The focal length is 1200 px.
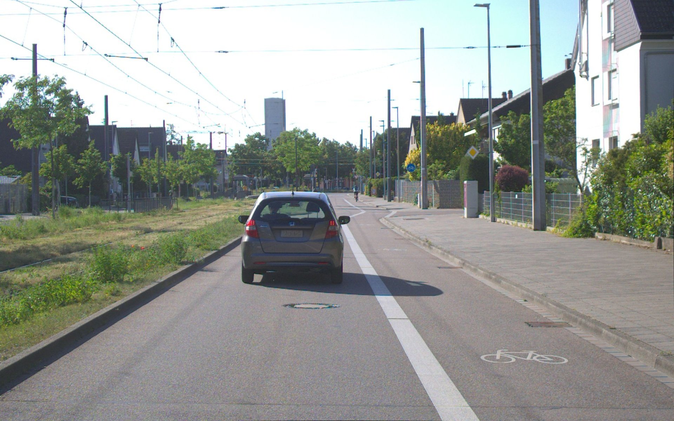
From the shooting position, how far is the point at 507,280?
19.8 metres

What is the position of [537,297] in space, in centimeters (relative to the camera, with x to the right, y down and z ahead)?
(286, 128, 1698)

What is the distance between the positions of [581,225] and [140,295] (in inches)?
799

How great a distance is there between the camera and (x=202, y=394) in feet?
29.3

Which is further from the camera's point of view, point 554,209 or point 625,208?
point 554,209

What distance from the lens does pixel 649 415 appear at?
8452 millimetres

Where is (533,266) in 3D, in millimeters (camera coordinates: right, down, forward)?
(3801, 1138, 22972)

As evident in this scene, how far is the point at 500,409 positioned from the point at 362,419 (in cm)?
105

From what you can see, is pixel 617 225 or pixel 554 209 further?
pixel 554 209

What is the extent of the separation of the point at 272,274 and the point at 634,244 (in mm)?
12774

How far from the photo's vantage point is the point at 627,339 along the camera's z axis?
11.9 metres

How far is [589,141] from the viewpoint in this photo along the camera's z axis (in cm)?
5671

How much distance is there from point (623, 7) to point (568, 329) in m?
39.5

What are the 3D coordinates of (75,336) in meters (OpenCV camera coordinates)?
(-2.50, 1.25, 11.59)

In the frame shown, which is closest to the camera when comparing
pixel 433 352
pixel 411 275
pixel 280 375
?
pixel 280 375

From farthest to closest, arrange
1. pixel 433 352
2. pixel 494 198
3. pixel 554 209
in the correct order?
1. pixel 494 198
2. pixel 554 209
3. pixel 433 352

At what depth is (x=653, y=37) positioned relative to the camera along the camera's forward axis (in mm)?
45608

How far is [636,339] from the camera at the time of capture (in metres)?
11.8

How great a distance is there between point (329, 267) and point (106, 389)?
31.6ft

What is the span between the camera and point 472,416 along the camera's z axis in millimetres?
8208

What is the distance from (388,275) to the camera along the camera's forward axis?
22.4 metres

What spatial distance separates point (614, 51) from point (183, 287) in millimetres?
36029

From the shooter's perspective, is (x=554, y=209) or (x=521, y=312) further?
(x=554, y=209)
